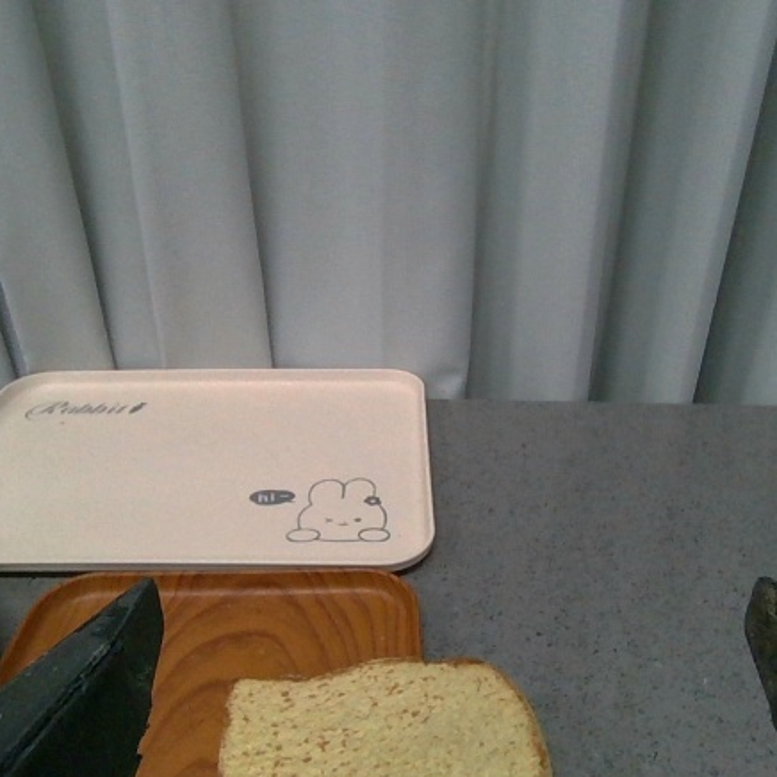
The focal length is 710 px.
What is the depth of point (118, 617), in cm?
8.7
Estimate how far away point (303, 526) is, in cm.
48.2
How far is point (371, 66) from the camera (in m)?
0.514
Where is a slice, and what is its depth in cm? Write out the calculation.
Location: (384, 756)
Endpoints: (221, 757), (547, 757)
Apparent span = 547 - 221 = 326 px
Physical span ≈ 14.1 cm
Distance from the camera = focal length * physical span / apparent span = 710 * 14.1 / 326 = 30.7 cm
